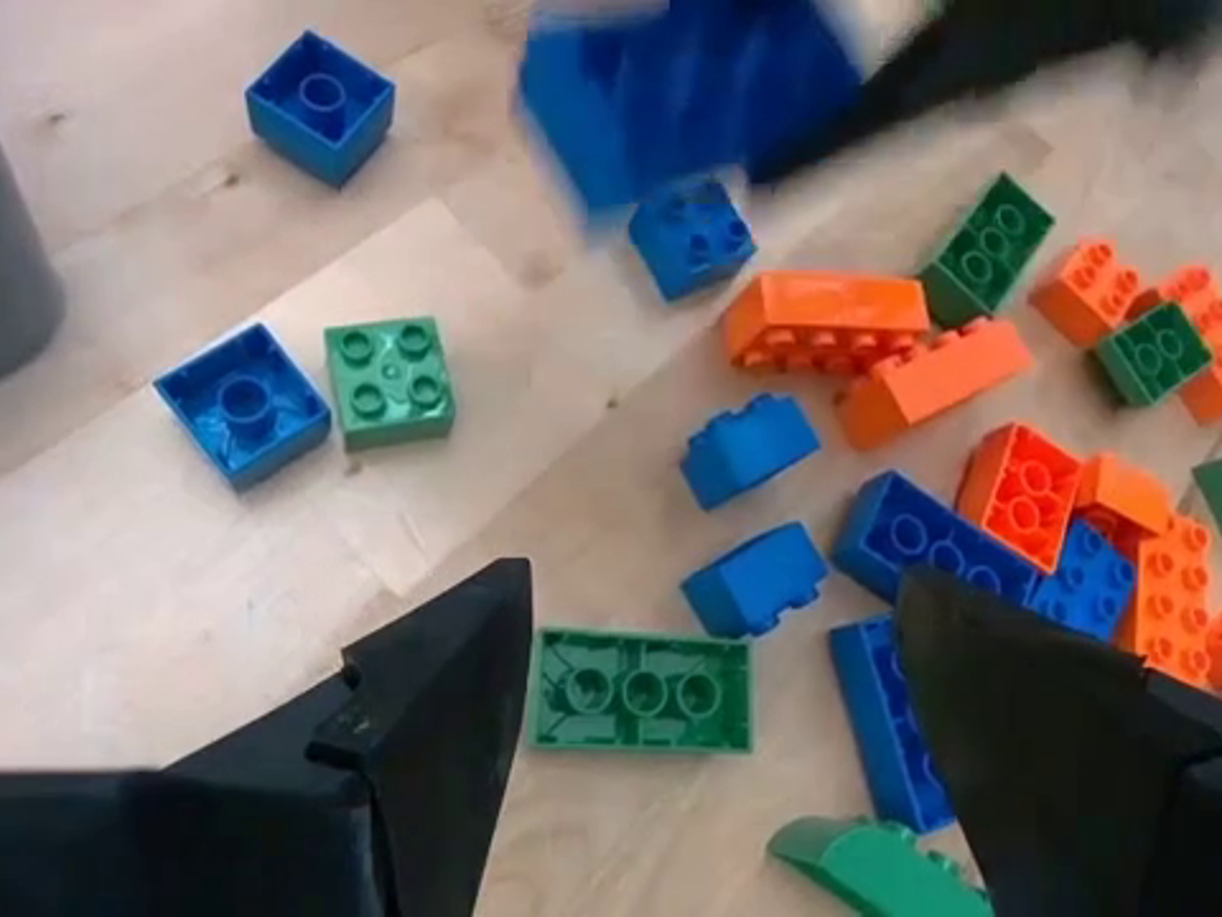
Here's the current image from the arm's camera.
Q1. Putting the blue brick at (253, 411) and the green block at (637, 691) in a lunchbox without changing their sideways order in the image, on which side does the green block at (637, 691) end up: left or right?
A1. Right.

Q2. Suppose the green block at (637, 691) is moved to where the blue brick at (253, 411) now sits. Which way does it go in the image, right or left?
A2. Left.

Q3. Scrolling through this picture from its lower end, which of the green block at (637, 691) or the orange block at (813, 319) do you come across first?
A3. The green block.

